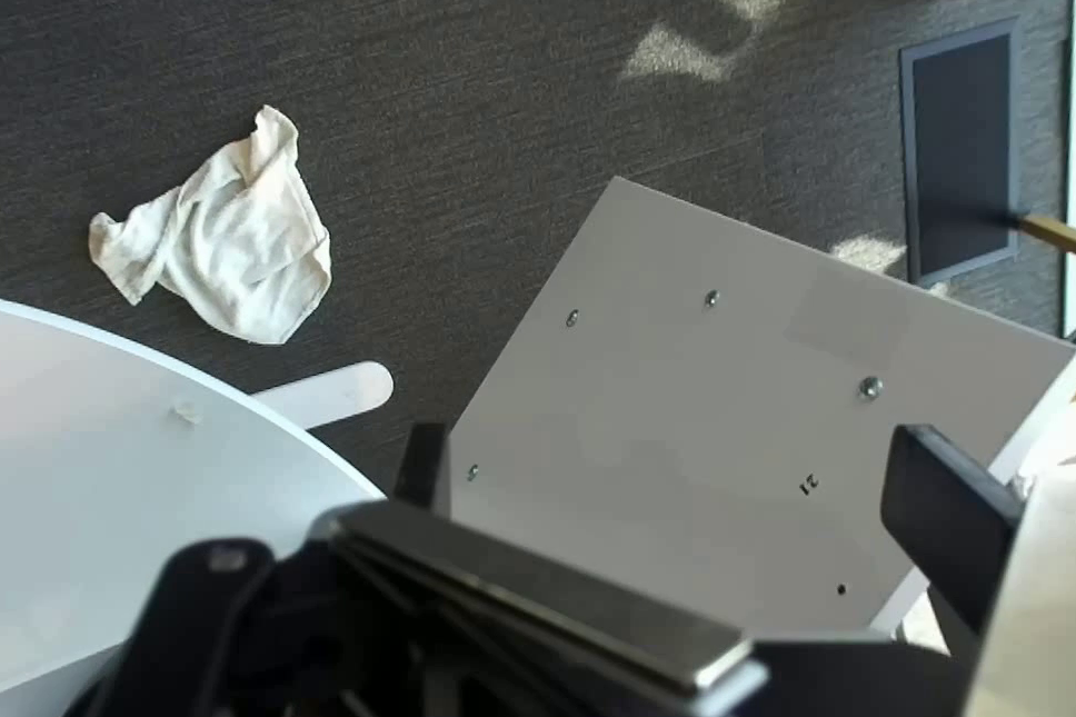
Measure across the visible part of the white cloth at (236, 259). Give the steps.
True span ≈ 27.0 cm
Edge pixels: (185, 181), (287, 338)
Apparent span = √((287 − 185)² + (338 − 181)²) = 187 px
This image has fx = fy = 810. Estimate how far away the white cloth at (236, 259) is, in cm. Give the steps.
Distance from the camera = focal length × true span ÷ apparent span = 810 × 27.0 ÷ 187 = 117.0 cm
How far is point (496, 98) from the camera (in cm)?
124.9
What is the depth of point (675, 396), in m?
0.380
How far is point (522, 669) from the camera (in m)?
0.084
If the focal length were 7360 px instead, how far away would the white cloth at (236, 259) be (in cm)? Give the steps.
Distance from the camera = focal length × true span ÷ apparent span = 7360 × 27.0 ÷ 187 = 1062.7 cm
